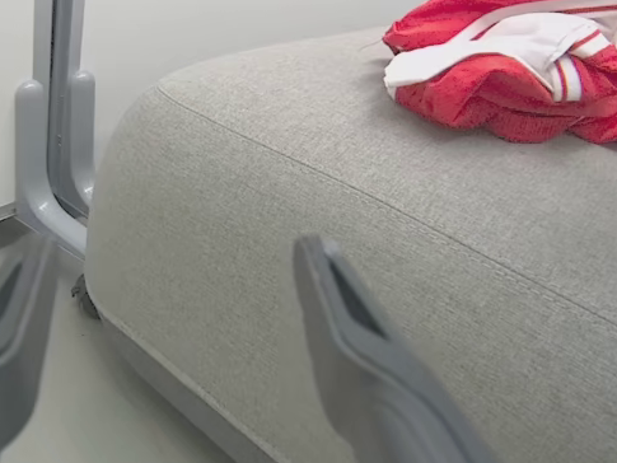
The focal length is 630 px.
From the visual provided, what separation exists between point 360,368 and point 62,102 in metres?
0.750

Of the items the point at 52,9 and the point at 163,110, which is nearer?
the point at 163,110

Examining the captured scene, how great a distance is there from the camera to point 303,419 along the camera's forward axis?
1.451ft

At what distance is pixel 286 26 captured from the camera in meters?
1.079

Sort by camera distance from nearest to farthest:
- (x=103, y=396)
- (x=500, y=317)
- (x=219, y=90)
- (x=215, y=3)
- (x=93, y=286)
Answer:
(x=500, y=317) < (x=219, y=90) < (x=93, y=286) < (x=103, y=396) < (x=215, y=3)

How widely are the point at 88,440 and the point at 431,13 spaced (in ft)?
1.591

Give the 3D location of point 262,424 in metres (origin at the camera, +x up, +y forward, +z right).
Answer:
(-0.145, 0.471, -0.035)

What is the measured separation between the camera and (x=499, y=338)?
35.7cm

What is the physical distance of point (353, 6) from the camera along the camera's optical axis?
124.3 cm

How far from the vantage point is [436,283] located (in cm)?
37.3

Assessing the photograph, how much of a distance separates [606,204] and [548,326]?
10.0cm

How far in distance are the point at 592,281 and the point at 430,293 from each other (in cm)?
8.1

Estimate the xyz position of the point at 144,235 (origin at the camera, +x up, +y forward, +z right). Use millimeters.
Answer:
(-4, 494, -134)

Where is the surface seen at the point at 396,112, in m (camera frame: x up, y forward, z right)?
(0.087, 0.467, 0.062)

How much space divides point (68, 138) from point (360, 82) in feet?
1.419

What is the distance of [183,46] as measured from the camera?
2.879 ft

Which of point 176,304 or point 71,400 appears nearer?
point 176,304

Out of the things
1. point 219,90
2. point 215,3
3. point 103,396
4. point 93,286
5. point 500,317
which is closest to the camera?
point 500,317

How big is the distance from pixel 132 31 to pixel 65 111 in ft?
0.462

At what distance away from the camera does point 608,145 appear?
1.557 ft

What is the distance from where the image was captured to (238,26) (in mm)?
965

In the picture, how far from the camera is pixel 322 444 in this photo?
440mm

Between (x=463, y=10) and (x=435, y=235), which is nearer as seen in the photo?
(x=435, y=235)
